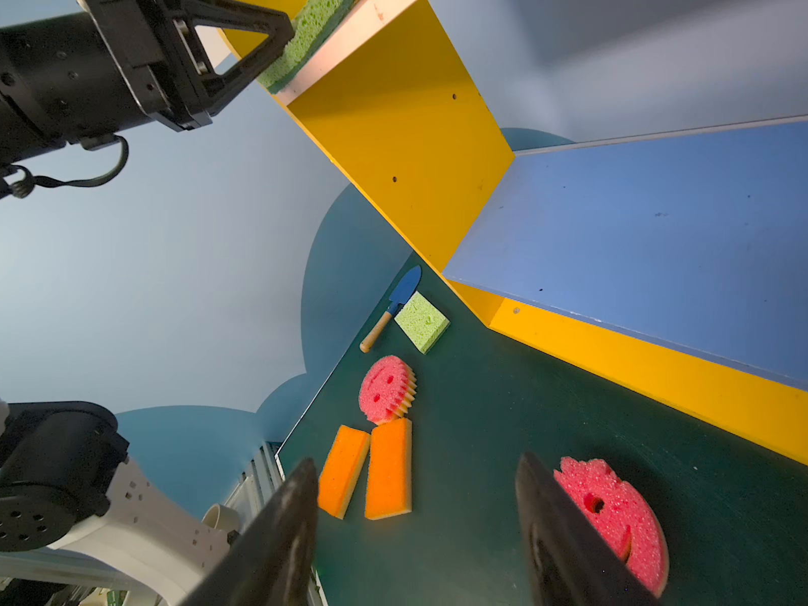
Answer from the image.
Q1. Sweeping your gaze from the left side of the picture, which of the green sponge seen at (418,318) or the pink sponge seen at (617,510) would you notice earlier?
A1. the green sponge

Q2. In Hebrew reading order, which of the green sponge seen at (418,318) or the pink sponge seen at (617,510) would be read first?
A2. the pink sponge

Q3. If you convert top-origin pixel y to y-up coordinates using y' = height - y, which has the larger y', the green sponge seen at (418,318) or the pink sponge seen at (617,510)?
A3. the green sponge

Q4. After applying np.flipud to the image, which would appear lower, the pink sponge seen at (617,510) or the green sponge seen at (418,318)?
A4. the green sponge

